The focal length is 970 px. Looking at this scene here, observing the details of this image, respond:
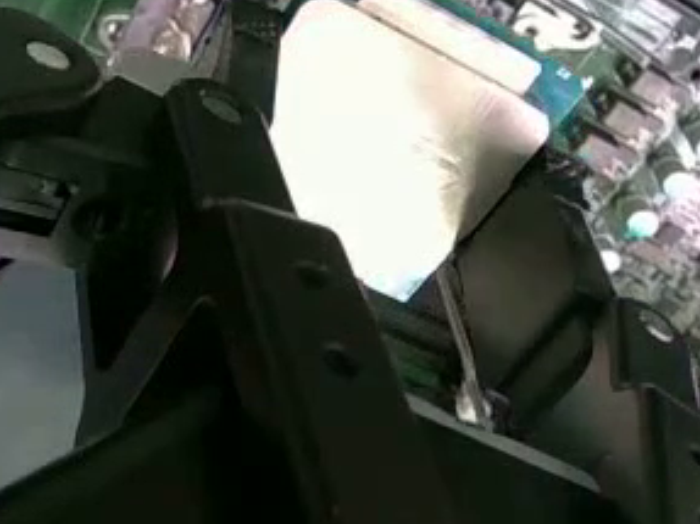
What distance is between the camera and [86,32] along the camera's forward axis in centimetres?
22.5

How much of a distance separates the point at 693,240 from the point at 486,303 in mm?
138

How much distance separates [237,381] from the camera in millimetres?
78

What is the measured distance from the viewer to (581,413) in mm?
112

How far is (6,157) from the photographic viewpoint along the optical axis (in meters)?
0.095

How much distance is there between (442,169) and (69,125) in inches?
2.63

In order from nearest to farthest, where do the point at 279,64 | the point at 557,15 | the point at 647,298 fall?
1. the point at 279,64
2. the point at 557,15
3. the point at 647,298

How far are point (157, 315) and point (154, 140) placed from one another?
22 millimetres

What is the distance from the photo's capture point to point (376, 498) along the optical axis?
0.067m

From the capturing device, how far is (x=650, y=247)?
0.876 ft

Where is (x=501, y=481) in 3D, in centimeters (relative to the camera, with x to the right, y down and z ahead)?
(1.3, 1.9, 8.7)

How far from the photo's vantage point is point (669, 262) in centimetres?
27.0

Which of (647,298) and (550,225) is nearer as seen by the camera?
(550,225)

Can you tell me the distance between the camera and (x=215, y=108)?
107mm

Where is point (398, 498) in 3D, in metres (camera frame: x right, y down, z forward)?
(0.003, 0.016, 0.069)

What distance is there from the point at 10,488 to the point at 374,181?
0.309ft

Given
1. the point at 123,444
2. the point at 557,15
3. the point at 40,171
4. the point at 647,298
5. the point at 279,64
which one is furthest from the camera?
the point at 647,298

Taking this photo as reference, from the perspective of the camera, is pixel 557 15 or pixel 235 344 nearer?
pixel 235 344

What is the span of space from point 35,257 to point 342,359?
0.042 m

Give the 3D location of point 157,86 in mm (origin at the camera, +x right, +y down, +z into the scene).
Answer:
(-24, -21, 116)

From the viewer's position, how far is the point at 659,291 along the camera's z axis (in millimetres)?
276

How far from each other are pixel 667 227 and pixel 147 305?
19.1cm

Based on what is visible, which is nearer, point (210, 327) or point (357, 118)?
point (210, 327)
